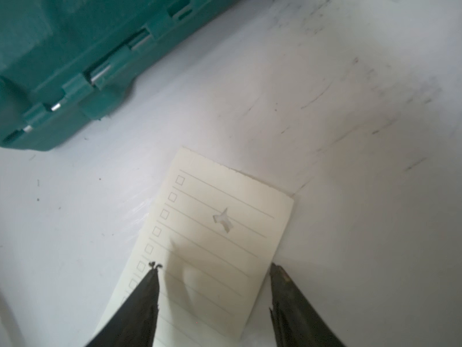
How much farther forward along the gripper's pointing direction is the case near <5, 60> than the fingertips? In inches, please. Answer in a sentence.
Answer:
The case near <5, 60> lies ahead of the gripper tips, along the gripper axis, by 1.1in.
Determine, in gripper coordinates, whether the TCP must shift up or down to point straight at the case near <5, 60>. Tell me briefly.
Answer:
Go up.
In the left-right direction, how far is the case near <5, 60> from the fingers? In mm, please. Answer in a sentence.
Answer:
The side offset from the fingertips to the case near <5, 60> works out to 87mm left.
